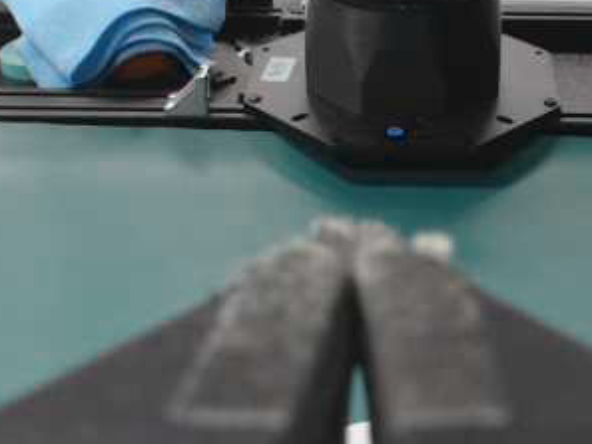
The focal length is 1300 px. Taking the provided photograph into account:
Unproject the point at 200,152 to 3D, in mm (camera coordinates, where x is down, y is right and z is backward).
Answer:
(-43, -58, -796)

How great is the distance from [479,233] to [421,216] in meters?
0.036

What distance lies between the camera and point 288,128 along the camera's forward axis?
2.577 ft

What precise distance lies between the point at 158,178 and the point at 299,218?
94 mm

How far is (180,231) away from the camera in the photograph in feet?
2.352

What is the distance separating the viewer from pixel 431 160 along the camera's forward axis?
76.3cm

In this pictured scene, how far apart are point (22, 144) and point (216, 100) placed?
4.89 inches

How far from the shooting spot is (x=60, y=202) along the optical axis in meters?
0.744

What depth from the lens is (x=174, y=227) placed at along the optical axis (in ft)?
2.359

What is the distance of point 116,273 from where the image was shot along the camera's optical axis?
2.234 ft

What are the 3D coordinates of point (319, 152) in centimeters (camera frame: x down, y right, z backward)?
(-4.2, 1.4, -77.4)

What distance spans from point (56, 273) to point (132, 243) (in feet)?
0.150

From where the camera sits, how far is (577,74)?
87.2 cm

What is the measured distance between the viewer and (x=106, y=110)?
829 mm

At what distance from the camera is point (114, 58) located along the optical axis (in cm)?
83.5

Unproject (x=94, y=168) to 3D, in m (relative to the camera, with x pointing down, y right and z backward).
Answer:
(-0.032, -0.119, -0.777)

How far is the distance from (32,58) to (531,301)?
15.14 inches
